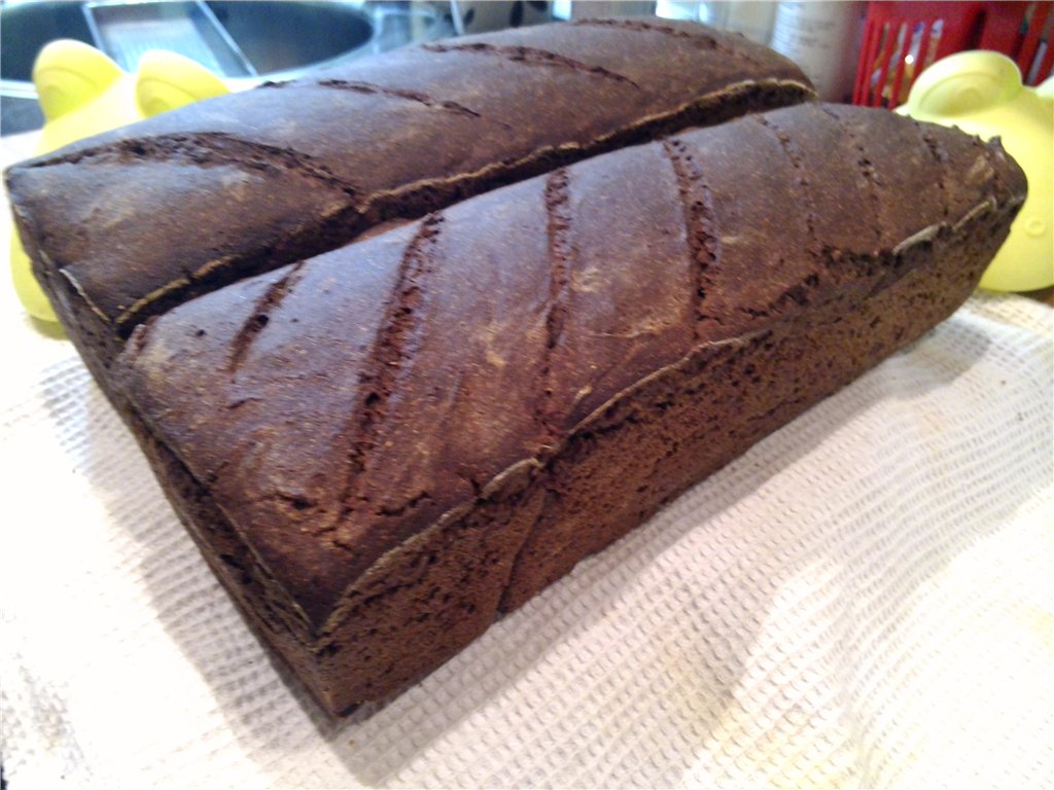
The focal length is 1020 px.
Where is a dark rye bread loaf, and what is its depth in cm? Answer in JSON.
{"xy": [538, 369], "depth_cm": 24.1}
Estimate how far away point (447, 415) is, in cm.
23.2
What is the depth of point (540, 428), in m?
0.238
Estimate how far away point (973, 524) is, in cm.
31.5
